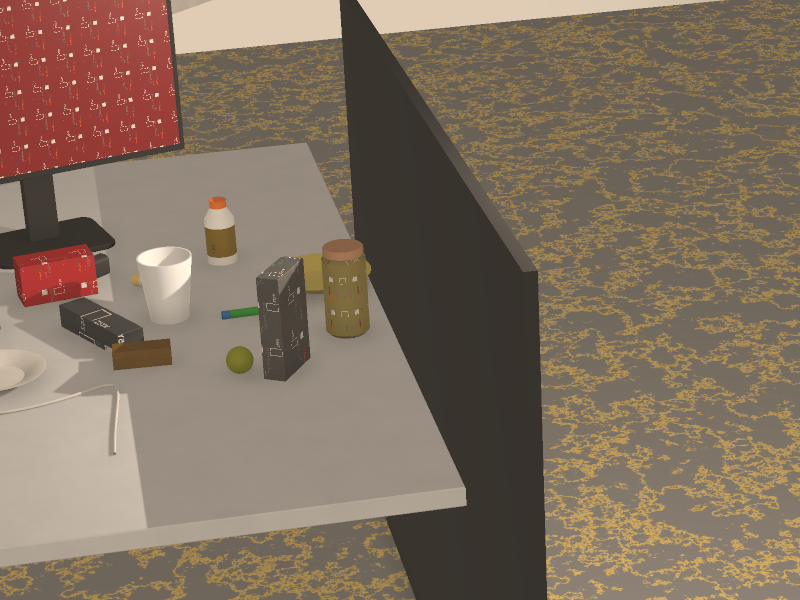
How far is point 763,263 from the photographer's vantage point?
5701 millimetres

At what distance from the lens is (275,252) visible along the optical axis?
12.377 ft

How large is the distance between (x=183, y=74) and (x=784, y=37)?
2.190 m

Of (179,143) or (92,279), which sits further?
(179,143)

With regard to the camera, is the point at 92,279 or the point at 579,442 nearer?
the point at 92,279

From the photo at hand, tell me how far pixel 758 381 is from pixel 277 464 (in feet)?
7.418

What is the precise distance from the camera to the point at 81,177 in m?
4.212

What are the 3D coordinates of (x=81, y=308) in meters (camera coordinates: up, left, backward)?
(-0.014, 0.522, -3.471)

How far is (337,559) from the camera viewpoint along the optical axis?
4.333m

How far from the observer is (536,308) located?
110.81 inches

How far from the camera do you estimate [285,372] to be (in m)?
3.254

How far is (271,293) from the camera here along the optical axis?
10.521 feet

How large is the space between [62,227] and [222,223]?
38.6cm

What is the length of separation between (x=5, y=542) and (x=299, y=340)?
647 millimetres

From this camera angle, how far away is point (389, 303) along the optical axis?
159.66 inches

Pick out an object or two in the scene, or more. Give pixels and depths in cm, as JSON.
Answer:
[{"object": "block", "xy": [141, 354], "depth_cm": 332.7}]

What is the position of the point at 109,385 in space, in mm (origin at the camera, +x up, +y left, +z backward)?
(-132, 449, -3272)

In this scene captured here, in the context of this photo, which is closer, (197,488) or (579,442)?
(197,488)
